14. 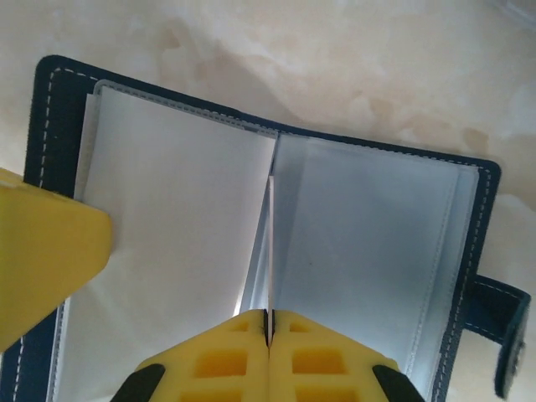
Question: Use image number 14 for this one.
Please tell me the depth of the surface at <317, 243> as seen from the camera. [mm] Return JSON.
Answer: {"estimate_mm": 131}

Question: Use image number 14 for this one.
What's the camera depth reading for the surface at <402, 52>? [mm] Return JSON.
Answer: {"estimate_mm": 126}

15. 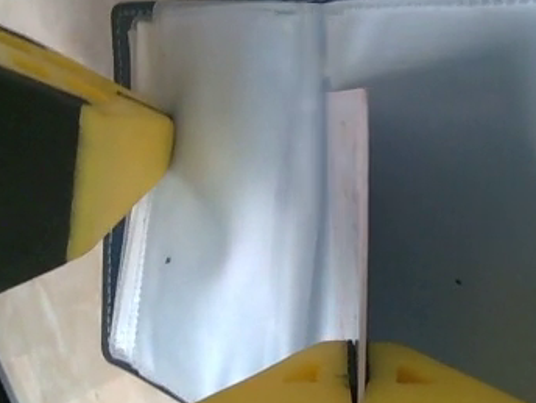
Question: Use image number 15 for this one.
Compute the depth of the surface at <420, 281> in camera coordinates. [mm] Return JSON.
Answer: {"estimate_mm": 112}

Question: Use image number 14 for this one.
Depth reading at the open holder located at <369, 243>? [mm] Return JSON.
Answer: {"estimate_mm": 128}

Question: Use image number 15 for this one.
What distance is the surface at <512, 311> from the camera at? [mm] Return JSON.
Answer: {"estimate_mm": 99}

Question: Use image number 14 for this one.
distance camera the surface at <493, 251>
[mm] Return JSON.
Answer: {"estimate_mm": 122}

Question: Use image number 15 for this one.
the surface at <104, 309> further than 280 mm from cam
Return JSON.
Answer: {"estimate": false}

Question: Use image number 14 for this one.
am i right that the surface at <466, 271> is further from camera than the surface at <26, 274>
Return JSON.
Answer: {"estimate": true}

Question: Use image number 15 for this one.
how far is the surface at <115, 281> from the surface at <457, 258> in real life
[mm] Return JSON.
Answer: {"estimate_mm": 118}

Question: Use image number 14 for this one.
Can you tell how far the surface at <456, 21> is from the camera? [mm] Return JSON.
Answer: {"estimate_mm": 122}

